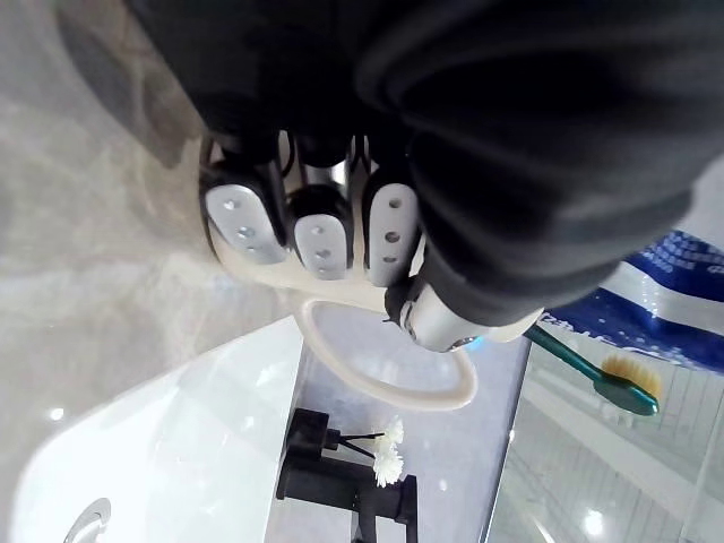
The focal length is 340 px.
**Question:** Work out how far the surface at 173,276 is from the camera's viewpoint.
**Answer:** ~6.8 inches

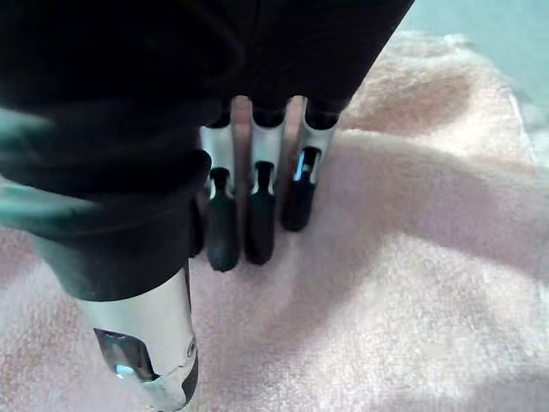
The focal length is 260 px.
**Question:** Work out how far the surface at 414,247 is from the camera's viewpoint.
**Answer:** ~5.7 inches

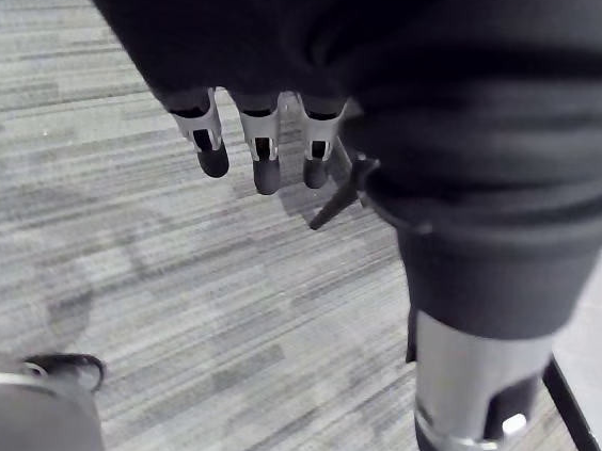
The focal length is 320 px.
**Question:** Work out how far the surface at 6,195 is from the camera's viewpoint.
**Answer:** ~17.7 inches

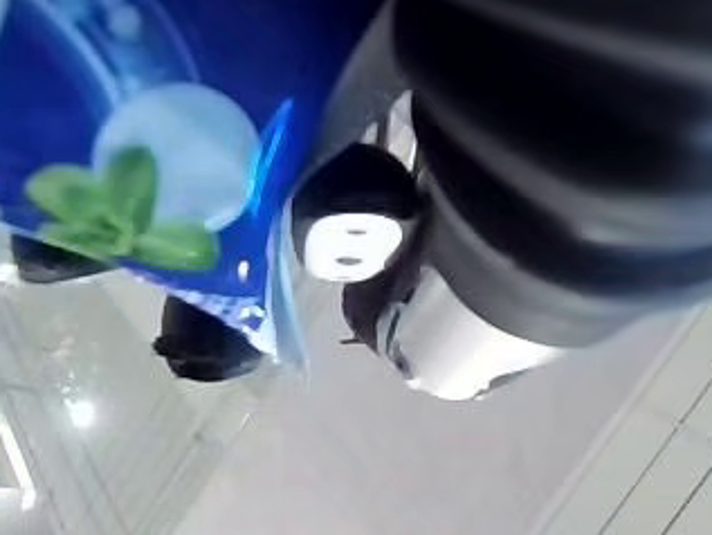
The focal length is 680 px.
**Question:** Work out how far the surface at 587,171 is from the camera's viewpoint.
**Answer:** ~2.9 inches

